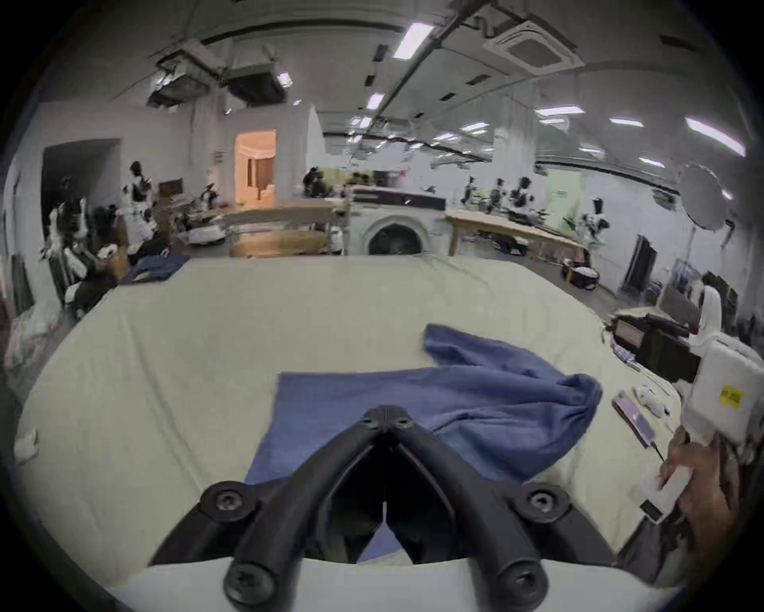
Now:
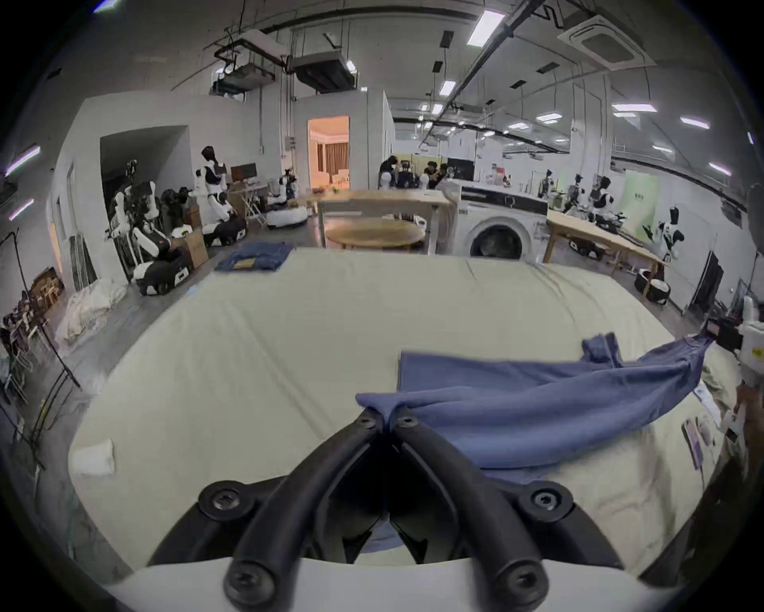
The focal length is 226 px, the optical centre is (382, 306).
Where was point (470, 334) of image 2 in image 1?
[314, 323]
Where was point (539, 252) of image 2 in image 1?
[440, 247]
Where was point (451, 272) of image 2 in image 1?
[327, 272]
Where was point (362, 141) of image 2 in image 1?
[288, 155]
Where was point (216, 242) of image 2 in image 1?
[141, 262]
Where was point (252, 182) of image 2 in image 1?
[178, 198]
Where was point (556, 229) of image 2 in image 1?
[462, 225]
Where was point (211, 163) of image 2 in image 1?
[138, 179]
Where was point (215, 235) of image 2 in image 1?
[140, 255]
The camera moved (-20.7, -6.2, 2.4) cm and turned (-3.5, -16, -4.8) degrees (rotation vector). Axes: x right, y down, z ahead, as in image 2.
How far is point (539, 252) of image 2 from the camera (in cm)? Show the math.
Same point in image 1: (440, 247)
Lens distortion: too large to triangulate
Depth ≈ 122.0 cm
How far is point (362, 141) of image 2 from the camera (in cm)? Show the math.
Same point in image 1: (288, 155)
Lens distortion: too large to triangulate
Depth ≈ 478.8 cm
